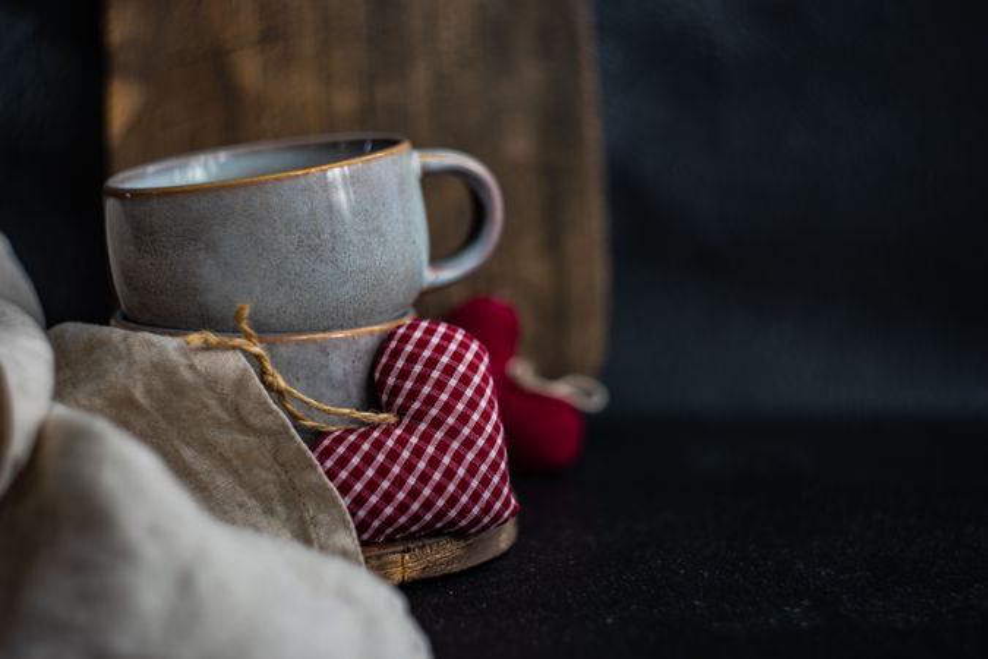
real distance the red checkered fabric heart seen at x=426, y=441 to the twine string seen at x=278, y=380 = 4.9 cm
the grey glazed mug seen at x=289, y=233 size along longest axis = 12.0 cm
the red checkered fabric heart seen at x=426, y=441 physical width = 6.5 cm
the wooden coaster camera depth = 59.2 cm
the grey glazed mug seen at x=289, y=233 depth from viewpoint = 57.1 cm
